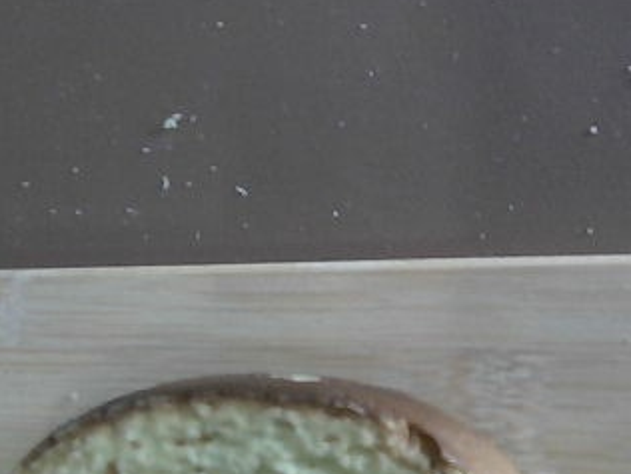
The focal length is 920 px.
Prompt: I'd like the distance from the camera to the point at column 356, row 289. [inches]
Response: 7.2 in

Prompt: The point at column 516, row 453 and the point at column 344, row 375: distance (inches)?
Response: 1.5 in

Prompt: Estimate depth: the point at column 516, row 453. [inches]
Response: 6.6 in

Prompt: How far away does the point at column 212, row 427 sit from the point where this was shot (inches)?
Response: 6.7 in

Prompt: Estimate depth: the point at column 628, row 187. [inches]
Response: 7.1 in

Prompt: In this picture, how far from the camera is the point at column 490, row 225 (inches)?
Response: 7.4 in

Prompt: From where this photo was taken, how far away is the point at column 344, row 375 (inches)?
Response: 7.2 in

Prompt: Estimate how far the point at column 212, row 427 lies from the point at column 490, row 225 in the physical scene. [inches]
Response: 2.7 in

